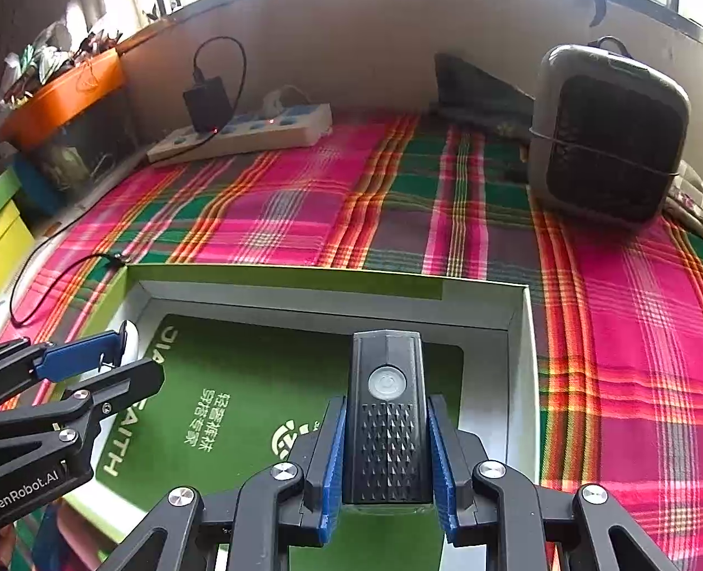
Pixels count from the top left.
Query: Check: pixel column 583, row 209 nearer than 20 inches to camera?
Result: Yep.
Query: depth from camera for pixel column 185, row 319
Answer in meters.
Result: Close to 0.200 meters.
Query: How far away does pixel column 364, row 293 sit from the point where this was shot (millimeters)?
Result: 162 millimeters.
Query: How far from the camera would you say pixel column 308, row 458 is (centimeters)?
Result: The depth is 8.1 centimeters.
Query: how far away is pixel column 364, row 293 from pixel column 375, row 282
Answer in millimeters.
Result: Approximately 9 millimeters.
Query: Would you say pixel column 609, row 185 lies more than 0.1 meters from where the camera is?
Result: Yep.
